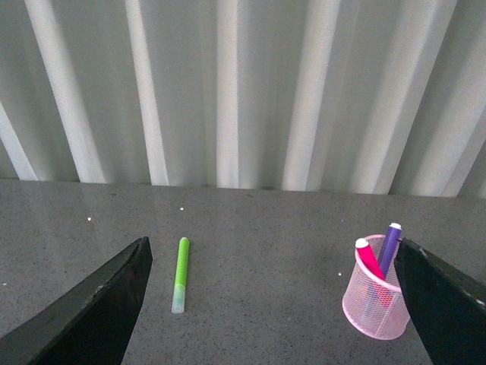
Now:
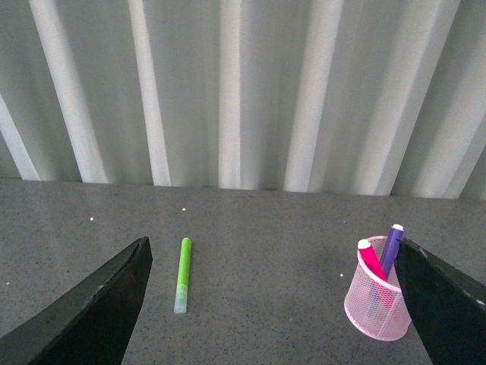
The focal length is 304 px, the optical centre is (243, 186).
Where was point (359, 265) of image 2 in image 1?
[357, 264]
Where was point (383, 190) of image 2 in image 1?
[382, 188]
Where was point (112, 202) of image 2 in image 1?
[109, 202]
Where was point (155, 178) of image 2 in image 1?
[153, 177]
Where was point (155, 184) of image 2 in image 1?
[153, 183]
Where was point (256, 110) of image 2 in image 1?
[253, 109]
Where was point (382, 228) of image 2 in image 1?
[380, 227]
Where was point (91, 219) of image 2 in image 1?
[89, 219]
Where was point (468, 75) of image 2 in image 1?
[466, 73]
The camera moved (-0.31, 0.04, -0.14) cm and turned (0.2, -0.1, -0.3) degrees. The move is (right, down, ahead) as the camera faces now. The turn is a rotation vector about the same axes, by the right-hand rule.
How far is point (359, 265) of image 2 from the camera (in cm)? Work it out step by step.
Match in image 1: (357, 264)
Lens distortion: small
With the camera's turn undone = (357, 264) rotated by (-0.2, 0.1, 0.3) degrees = (357, 266)
Disparity in x = 357 - 359 = -2 px, too small to triangulate
Depth ~ 36.3 cm
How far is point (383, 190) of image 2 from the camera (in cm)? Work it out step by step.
Match in image 1: (382, 188)
Lens distortion: small
With the camera's turn undone = (382, 188) rotated by (-0.2, 0.1, 0.3) degrees = (383, 190)
Disparity in x = 383 - 383 = 0 px, too small to triangulate
Depth ~ 67.1 cm
